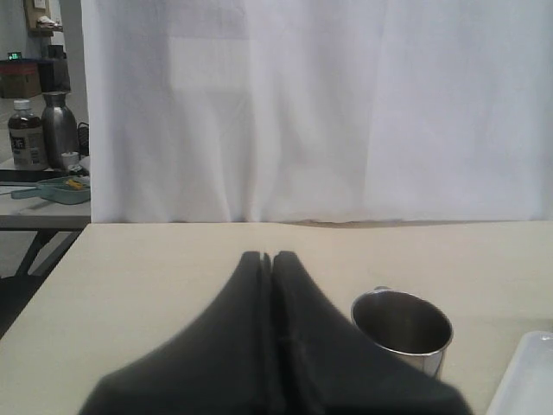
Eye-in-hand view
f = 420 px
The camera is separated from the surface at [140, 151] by 26.2 inches.
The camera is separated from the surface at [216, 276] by 22.2 inches.
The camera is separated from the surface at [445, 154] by 27.0 inches.
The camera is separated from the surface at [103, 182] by 26.8 inches.
